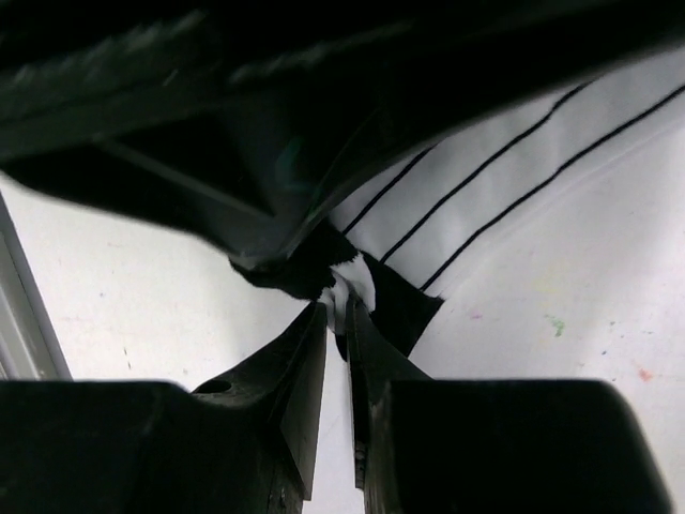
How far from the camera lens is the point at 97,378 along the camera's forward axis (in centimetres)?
19.8

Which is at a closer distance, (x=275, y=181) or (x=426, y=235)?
(x=275, y=181)

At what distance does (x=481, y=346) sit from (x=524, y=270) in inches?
1.37

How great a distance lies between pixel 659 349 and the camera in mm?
151

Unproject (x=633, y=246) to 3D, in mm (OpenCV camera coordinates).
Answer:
(93, -3, 137)

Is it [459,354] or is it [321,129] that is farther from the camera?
[459,354]

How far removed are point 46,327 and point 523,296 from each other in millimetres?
205

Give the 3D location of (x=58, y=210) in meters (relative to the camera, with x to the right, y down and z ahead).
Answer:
(-0.115, -0.017, 0.163)

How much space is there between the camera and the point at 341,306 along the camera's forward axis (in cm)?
14.4

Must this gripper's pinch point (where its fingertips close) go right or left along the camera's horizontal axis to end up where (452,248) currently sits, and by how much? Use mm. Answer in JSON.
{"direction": "right", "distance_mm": 40}

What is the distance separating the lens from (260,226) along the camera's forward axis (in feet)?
0.315

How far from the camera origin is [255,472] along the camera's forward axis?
0.060 meters

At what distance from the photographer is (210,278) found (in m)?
0.166

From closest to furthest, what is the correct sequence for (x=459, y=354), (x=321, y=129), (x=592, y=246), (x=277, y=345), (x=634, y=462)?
(x=634, y=462), (x=321, y=129), (x=277, y=345), (x=592, y=246), (x=459, y=354)

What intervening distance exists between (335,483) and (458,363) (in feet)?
0.308

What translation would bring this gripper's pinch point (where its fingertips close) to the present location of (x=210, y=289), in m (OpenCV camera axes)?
(-0.051, -0.005, 0.019)

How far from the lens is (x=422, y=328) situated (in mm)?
154

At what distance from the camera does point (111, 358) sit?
0.192 m

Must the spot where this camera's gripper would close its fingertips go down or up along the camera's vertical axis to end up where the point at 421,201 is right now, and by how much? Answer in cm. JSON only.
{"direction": "up", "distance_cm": 3.6}

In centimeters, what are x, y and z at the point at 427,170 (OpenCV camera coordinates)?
(2.5, -2.7, 13.6)

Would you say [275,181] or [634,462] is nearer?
[634,462]

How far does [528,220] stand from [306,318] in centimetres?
7.9

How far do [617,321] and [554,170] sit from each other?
0.202ft

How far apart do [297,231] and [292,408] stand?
0.039 metres

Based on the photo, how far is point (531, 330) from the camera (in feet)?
0.508

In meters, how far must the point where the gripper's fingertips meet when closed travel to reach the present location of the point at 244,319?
0.045

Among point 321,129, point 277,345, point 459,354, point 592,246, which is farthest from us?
point 459,354
